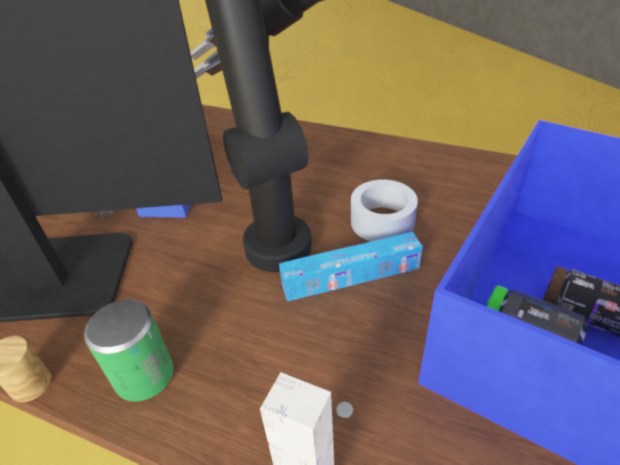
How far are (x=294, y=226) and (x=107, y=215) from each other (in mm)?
358

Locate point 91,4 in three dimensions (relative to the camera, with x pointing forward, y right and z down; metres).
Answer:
(0.495, -0.222, -0.232)

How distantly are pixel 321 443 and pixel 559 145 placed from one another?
549mm

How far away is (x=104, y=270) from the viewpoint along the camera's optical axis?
2.455 ft

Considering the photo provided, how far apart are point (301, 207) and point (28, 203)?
416 millimetres

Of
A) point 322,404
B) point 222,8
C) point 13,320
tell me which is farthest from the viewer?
point 13,320

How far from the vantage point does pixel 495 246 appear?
2.412ft

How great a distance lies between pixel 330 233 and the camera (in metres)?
0.80

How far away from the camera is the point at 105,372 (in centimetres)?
55.5

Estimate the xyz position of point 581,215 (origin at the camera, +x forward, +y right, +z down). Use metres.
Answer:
(0.748, 0.418, -0.027)

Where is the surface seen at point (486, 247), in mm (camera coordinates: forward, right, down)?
(645, 234, 20)

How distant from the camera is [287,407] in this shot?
1.270ft

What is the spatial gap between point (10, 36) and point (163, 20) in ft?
0.53

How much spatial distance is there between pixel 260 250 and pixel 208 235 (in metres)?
0.13

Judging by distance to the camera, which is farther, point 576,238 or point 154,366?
point 576,238

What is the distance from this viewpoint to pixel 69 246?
2.604 ft

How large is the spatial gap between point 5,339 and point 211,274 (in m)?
0.28

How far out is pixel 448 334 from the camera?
0.50 metres

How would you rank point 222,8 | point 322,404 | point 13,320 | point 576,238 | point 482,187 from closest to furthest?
point 322,404 → point 222,8 → point 13,320 → point 576,238 → point 482,187

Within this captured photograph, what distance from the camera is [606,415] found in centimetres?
44.6

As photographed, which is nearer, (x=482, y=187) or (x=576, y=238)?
(x=576, y=238)

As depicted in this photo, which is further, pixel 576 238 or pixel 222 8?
pixel 576 238

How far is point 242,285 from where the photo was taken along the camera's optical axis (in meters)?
0.72
